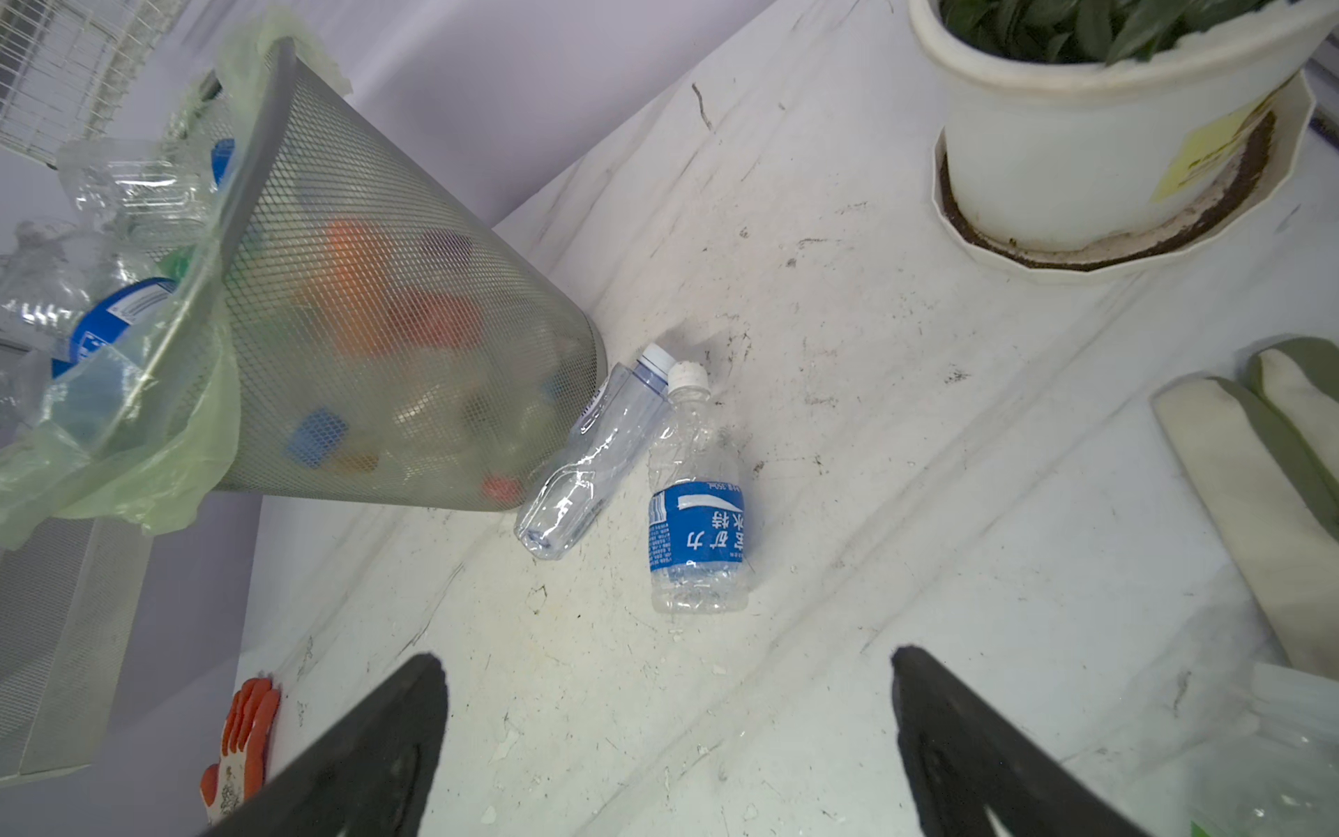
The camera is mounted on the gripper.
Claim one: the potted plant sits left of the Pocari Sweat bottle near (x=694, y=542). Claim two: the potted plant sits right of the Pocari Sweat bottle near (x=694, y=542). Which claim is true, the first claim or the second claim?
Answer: The second claim.
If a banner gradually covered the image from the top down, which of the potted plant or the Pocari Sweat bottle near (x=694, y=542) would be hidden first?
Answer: The potted plant.
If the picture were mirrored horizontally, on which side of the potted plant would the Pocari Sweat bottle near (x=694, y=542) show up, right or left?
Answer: Right.
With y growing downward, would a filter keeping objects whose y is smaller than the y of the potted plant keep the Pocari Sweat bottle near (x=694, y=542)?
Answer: No.
